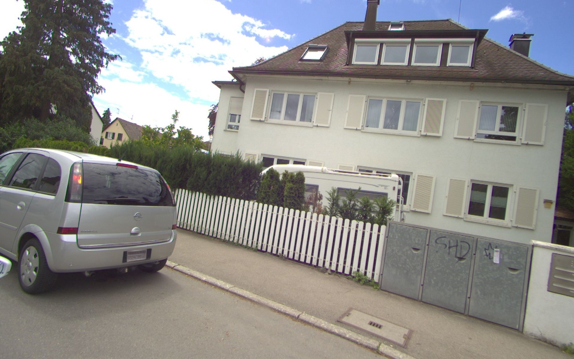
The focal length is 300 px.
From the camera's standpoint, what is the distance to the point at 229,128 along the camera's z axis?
15.6 meters

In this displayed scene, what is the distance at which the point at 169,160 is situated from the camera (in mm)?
8552

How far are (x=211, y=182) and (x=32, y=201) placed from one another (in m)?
4.40

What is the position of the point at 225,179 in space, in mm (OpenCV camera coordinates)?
(-1588, -183, 7431)

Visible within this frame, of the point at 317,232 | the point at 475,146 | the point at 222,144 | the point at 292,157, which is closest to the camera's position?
the point at 317,232

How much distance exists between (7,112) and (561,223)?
103 ft

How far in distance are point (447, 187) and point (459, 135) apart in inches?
76.8

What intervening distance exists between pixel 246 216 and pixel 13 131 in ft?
52.8

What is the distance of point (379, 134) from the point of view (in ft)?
39.8

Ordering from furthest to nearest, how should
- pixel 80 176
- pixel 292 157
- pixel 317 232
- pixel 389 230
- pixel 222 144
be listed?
pixel 222 144 > pixel 292 157 > pixel 317 232 > pixel 389 230 > pixel 80 176

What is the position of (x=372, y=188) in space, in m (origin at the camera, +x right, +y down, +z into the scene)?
(2.52, 0.01, 8.76)

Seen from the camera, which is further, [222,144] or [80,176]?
[222,144]

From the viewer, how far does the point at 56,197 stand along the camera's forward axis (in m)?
3.31

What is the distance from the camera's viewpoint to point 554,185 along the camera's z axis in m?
10.3

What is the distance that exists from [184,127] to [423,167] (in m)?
9.36

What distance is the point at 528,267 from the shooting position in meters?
4.25

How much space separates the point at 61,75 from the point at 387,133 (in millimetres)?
18229

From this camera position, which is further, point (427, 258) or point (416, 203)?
point (416, 203)

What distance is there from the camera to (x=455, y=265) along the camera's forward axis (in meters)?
4.69

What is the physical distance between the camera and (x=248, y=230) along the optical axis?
693cm

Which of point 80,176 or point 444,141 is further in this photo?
point 444,141

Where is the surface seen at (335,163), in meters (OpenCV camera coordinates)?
(2.02, -0.98, 12.57)

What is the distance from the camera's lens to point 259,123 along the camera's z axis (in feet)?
45.0
